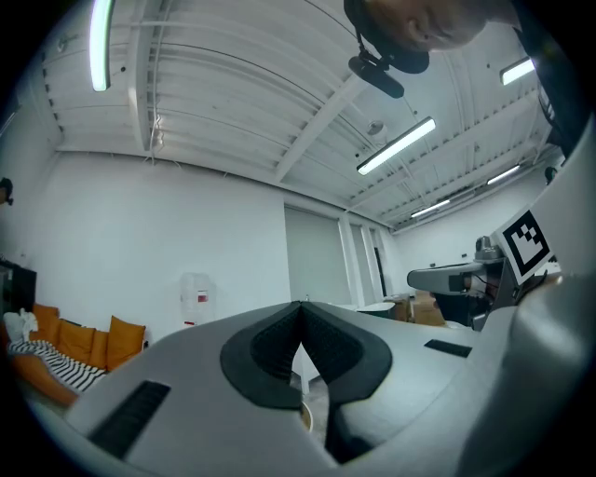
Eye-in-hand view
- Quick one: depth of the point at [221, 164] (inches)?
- 67.5 in
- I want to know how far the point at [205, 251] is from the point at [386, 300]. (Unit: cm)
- 360.7 cm
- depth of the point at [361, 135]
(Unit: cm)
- 161.2 cm
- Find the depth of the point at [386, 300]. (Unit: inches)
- 107.4 in
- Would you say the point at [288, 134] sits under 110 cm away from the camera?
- no
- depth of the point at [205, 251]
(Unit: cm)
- 142.2 cm
